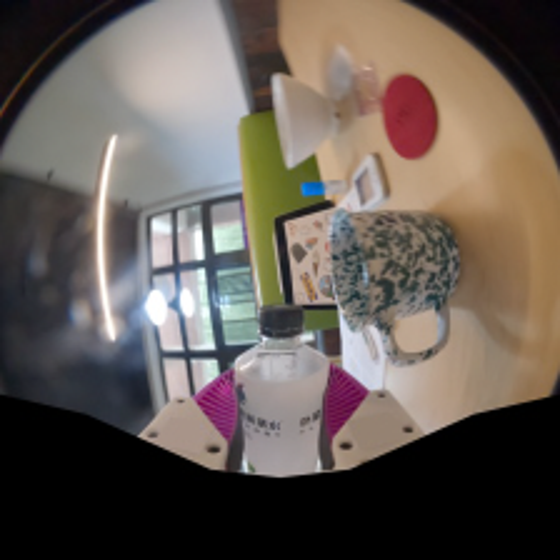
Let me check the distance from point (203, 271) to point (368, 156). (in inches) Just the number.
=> 123.0
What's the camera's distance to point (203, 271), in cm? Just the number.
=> 309.0
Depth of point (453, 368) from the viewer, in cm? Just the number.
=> 12.0
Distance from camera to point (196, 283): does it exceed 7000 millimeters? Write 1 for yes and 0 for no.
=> 0
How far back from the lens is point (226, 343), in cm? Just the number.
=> 302.0
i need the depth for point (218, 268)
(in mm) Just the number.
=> 3076
